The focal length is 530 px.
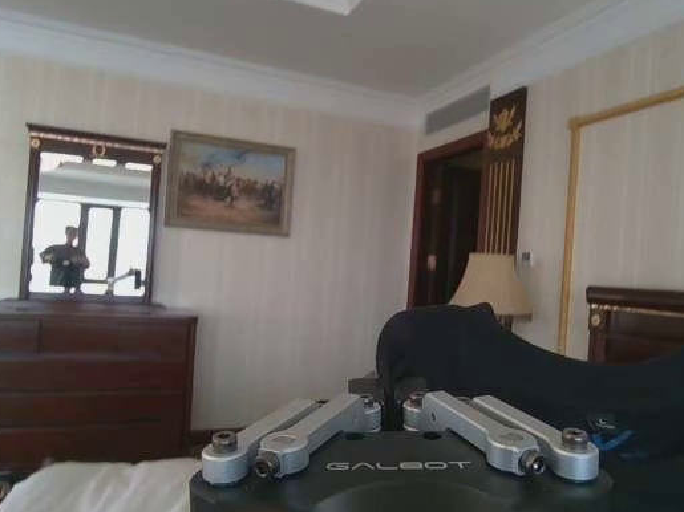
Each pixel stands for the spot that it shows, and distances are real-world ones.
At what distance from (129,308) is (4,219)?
84.3 cm

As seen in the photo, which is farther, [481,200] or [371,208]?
[371,208]

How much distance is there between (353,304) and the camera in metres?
3.73

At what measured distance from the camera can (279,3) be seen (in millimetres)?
2617

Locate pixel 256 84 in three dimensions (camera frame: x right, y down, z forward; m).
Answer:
(-0.555, -1.128, 3.469)

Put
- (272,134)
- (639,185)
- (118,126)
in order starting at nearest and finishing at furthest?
1. (639,185)
2. (118,126)
3. (272,134)

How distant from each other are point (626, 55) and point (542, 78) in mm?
511

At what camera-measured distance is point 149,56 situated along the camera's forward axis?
10.570 feet

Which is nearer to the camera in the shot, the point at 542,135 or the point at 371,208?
the point at 542,135

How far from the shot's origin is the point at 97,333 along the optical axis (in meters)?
2.69

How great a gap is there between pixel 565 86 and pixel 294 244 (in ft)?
6.24

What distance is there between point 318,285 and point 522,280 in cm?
143.5

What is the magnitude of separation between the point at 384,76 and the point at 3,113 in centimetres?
225.4

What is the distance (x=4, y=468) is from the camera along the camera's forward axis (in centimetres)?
253.6

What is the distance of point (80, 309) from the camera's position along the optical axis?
9.162 ft

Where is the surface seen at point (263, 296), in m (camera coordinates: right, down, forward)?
(-0.517, 0.270, 3.491)

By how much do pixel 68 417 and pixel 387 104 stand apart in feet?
9.28

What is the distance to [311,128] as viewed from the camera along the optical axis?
11.853 ft

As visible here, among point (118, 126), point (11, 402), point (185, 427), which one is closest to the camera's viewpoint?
point (11, 402)

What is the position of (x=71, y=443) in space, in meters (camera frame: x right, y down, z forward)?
(-1.365, 0.948, 2.638)

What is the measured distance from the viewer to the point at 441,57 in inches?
122.87

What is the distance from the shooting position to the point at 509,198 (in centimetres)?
286.3
